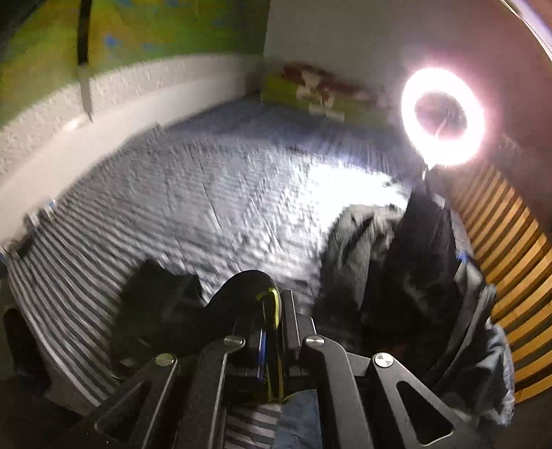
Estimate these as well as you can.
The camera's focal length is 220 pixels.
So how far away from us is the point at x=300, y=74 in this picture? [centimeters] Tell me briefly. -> The z-distance from the camera to the point at x=300, y=74 is 120.5 centimeters.
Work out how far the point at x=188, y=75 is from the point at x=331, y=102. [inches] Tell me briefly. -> Between the point at x=188, y=75 and the point at x=331, y=102, the distance is 34.2 inches.
